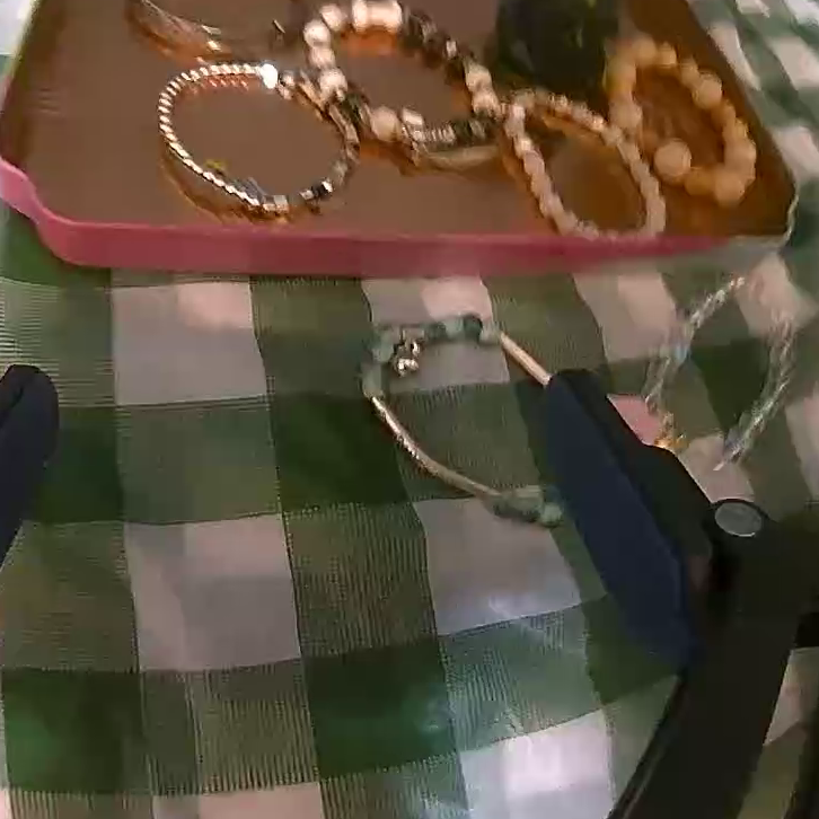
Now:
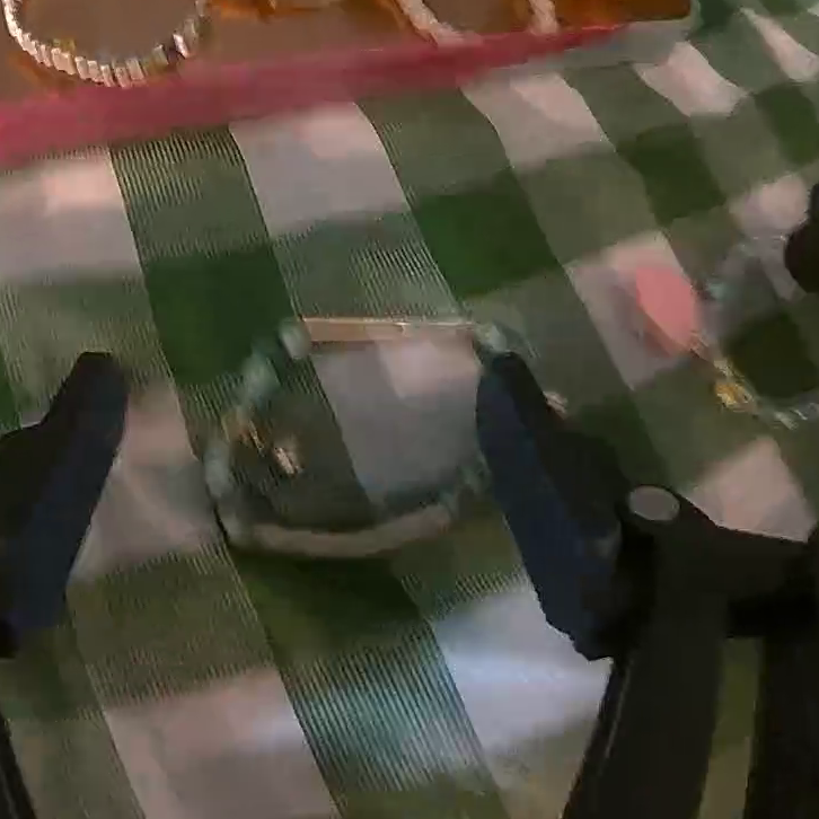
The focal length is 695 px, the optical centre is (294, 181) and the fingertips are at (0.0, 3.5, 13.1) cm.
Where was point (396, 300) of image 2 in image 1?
[489, 471]
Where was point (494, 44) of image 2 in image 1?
[609, 240]
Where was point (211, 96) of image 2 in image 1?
[348, 246]
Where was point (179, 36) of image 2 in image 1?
[328, 181]
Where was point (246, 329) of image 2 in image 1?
[354, 477]
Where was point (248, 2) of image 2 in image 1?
[392, 152]
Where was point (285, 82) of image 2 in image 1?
[418, 245]
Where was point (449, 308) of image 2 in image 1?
[533, 485]
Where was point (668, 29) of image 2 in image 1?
[762, 246]
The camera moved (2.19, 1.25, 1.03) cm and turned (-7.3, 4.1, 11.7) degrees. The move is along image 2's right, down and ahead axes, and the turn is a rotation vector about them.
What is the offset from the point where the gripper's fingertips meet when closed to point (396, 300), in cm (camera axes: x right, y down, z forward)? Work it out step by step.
Match in image 1: (489, 471)
Lens distortion: too large to triangulate
Depth by eye ≈ 13.8 cm
Right of the camera = (x - centre x) * depth / focal length = (396 - 294) * 13.8 / 695 = 2.0 cm
Down from the camera = (y - centre y) * depth / focal length = (300 - 181) * 13.8 / 695 = 2.4 cm
From the fingertips = (right, down, depth) - fingertips = (2.0, 2.4, 13.8) - (0.0, 3.5, 13.1) = (2.0, -1.1, 0.7) cm
Between the fingers? maybe
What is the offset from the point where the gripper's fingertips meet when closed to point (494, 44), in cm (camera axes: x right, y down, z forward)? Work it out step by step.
Match in image 1: (609, 240)
Lens distortion: too large to triangulate
Depth by eye ≈ 16.4 cm
Right of the camera ≈ 4.9 cm
Down from the camera ≈ -3.4 cm
From the fingertips = (right, down, depth) - fingertips = (4.9, -3.4, 16.4) - (0.0, 3.5, 13.1) = (4.9, -6.9, 3.3) cm
Between the fingers? no
